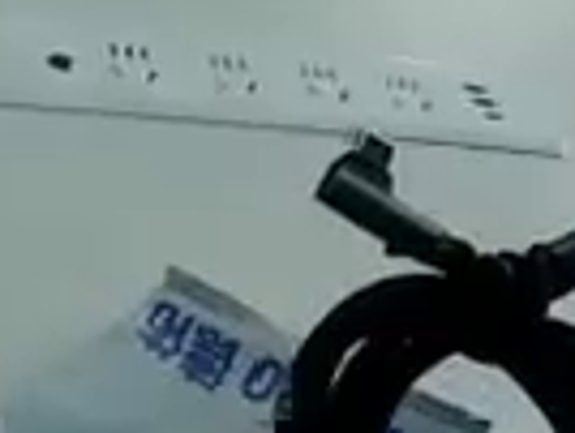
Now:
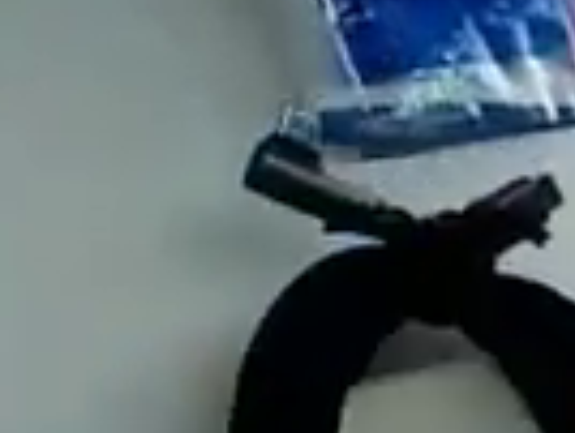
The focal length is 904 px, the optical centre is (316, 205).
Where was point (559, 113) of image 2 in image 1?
out of view
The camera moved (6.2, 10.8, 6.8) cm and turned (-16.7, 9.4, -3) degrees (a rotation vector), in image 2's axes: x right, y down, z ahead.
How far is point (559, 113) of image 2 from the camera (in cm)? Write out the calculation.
Same point in image 1: out of view, so can't triangulate
Depth ≈ 23.6 cm
